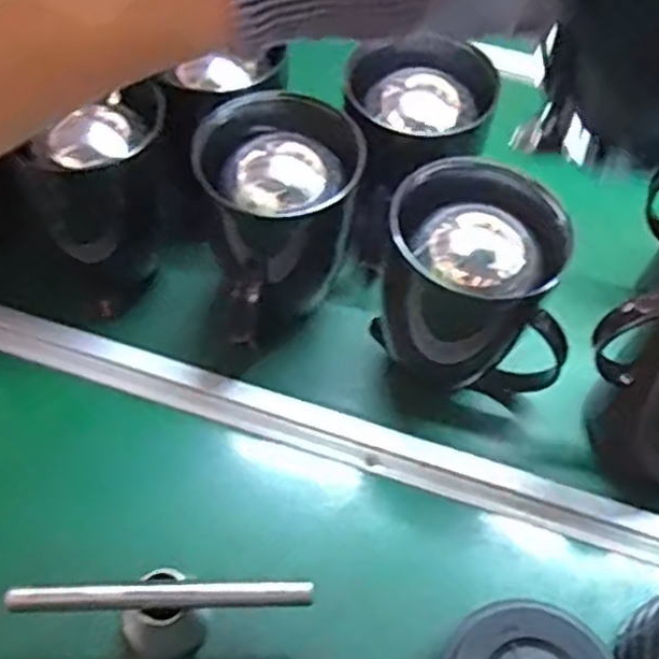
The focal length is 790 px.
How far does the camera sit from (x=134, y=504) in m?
0.64

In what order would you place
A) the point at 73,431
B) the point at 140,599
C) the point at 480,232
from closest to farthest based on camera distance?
the point at 140,599 < the point at 480,232 < the point at 73,431

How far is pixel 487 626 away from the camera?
555mm

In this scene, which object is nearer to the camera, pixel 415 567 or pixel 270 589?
pixel 270 589

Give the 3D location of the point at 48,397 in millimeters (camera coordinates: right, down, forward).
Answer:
(-239, 58, 673)

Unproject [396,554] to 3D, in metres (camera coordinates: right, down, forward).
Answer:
(0.052, 0.175, 0.625)

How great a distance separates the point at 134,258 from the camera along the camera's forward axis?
0.71 meters

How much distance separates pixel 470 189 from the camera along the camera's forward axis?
596mm

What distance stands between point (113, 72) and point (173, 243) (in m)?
0.44

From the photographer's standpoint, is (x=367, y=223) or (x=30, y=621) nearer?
(x=30, y=621)

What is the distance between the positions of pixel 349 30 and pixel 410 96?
0.42 metres

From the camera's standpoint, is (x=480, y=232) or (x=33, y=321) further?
(x=33, y=321)

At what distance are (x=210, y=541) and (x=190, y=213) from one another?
28.1cm

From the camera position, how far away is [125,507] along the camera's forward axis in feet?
2.09

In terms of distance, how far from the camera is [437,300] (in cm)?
58.8

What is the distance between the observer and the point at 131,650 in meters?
0.57

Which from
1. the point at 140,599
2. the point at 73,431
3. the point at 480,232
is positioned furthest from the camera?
the point at 73,431

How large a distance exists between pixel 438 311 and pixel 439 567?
19.9cm

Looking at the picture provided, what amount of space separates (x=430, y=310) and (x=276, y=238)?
14.0 centimetres

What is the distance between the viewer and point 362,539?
63.1 cm

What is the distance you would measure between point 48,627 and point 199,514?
13.5 cm

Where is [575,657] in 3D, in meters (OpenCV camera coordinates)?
(0.166, 0.221, 0.547)

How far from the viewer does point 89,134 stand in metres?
0.64
